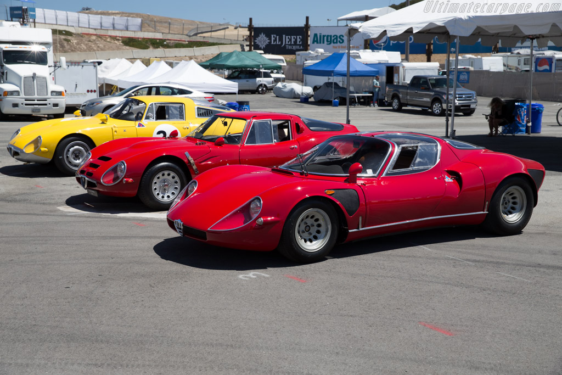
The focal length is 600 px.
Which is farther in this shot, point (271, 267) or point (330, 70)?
point (330, 70)

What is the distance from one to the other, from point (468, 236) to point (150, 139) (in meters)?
4.82

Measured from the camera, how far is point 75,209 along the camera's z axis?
8.44m

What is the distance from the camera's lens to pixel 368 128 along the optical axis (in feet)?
67.7

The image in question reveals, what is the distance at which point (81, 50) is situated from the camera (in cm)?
7150

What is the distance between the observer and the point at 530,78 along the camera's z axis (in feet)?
62.5

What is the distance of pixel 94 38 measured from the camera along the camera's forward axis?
250ft

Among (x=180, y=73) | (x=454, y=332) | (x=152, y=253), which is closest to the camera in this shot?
(x=454, y=332)

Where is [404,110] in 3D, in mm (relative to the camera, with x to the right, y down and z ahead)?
(6265, -3890, 30297)

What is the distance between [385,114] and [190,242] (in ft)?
72.8

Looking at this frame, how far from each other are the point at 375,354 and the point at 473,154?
3.75 m

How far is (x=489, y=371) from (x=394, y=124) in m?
19.3

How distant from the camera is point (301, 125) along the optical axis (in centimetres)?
942

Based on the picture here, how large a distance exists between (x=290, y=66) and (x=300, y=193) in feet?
176

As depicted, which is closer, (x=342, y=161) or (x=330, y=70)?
(x=342, y=161)

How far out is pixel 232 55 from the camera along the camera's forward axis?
41.0 metres

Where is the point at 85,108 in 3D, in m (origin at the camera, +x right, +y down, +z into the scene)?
(-6.99, -2.80, 21.38)

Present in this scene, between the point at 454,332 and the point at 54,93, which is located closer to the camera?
the point at 454,332

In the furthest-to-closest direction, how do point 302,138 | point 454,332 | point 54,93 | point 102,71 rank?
point 102,71 → point 54,93 → point 302,138 → point 454,332

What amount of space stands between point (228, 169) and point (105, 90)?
3053 centimetres

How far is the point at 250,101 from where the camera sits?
3428cm

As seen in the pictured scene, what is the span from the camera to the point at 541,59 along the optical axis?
41.0 meters

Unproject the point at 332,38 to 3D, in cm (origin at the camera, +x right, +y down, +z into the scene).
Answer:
(531, -1544, 6191)
